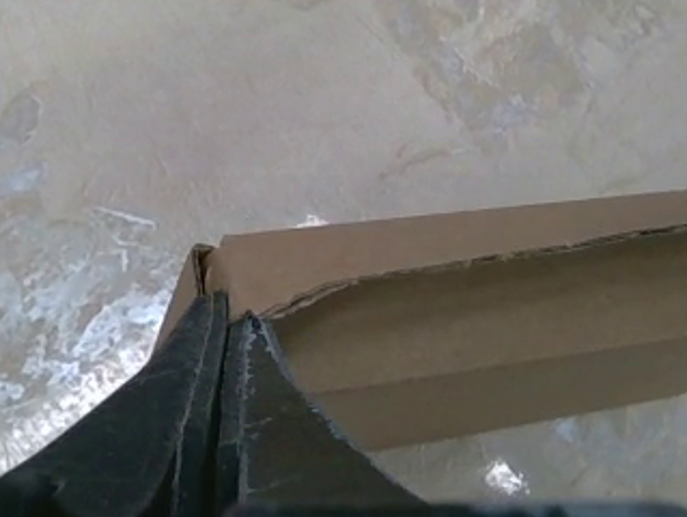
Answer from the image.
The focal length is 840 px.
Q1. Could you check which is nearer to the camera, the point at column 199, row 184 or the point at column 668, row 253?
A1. Looking at the point at column 199, row 184 and the point at column 668, row 253, the camera sits closer to the point at column 668, row 253.

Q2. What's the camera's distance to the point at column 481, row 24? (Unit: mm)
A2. The range from the camera to the point at column 481, row 24 is 363 mm.

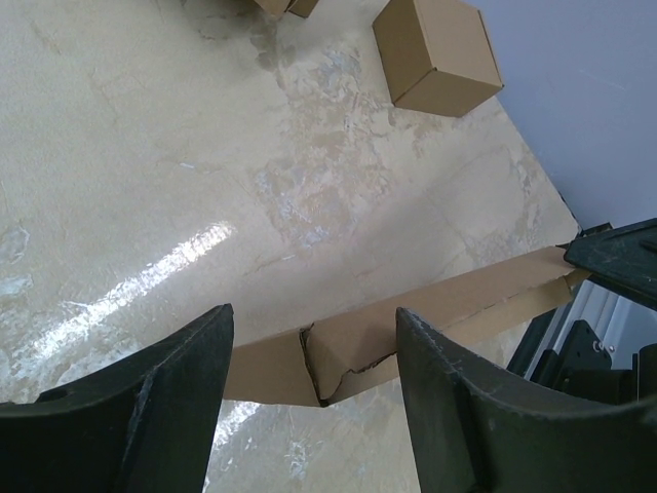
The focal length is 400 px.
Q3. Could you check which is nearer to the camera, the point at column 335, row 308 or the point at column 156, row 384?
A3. Looking at the point at column 335, row 308 and the point at column 156, row 384, the camera sits closer to the point at column 156, row 384.

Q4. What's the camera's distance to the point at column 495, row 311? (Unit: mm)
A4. The range from the camera to the point at column 495, row 311 is 189 mm.

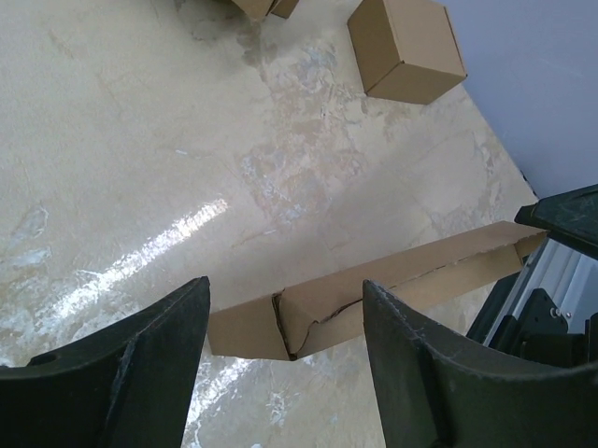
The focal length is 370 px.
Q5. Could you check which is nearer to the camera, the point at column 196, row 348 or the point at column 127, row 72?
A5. Looking at the point at column 196, row 348 and the point at column 127, row 72, the camera sits closer to the point at column 196, row 348.

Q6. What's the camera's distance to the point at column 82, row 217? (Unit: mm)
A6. The range from the camera to the point at column 82, row 217 is 251 mm.

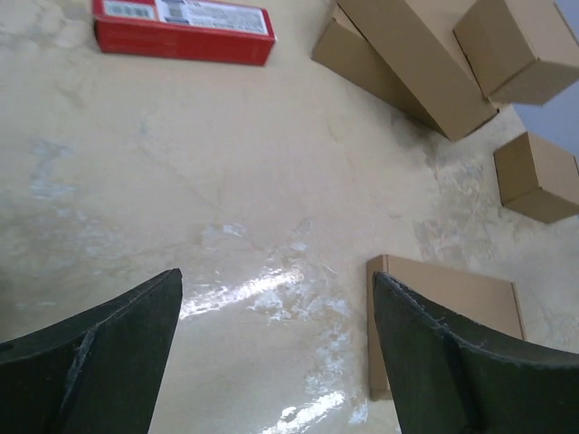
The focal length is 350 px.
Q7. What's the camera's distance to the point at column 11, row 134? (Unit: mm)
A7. The range from the camera to the point at column 11, row 134 is 295 mm.

